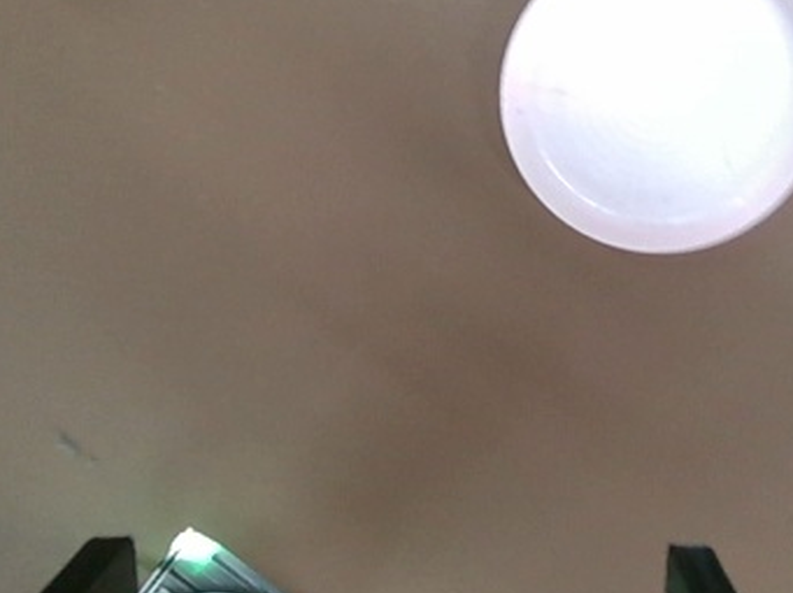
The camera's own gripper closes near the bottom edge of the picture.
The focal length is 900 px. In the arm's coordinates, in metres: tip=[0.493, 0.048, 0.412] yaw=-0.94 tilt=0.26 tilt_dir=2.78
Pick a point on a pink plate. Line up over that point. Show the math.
Pink plate: at (663, 94)
Where the gripper would land: (588, 168)
Error right in the picture ≈ 0.044 m
Error up in the picture ≈ 0.046 m
Picture right, in the arm's axes = (cos(yaw), sin(yaw)) = (cos(-0.94), sin(-0.94)) = (0.590, -0.808)
Picture up, in the arm's axes = (-sin(yaw), cos(yaw)) = (0.808, 0.590)
Move = error right * picture right + error up * picture up = 0.044 * (0.590, -0.808) + 0.046 * (0.808, 0.590) = (0.063, -0.008) m
Goal = tip + move = (0.493, 0.048) + (0.063, -0.008) = (0.556, 0.040) m
Length of the move = sqrt(0.063^2 + (-0.008)^2) = 0.064 m
Lined up to begin with (within 0.02 m)? 0.064 >= 0.02, so no
